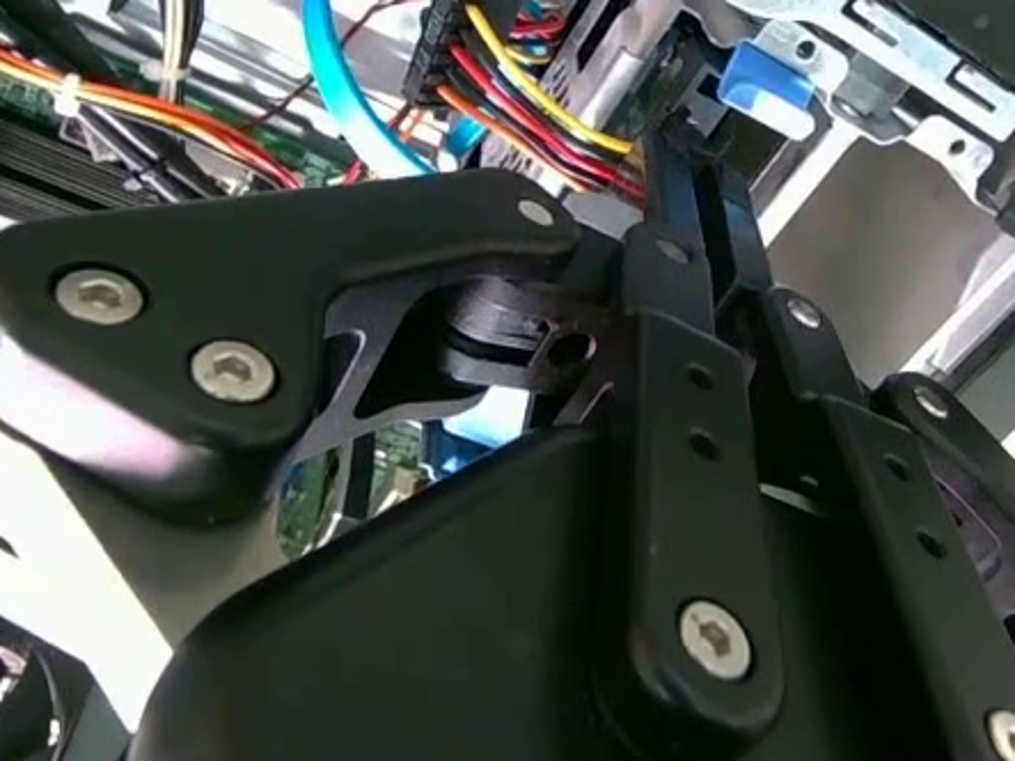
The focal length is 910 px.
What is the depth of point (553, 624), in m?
0.067
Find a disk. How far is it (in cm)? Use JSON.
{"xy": [766, 90], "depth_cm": 15.0}
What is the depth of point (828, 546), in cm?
8.9
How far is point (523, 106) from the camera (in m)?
0.166
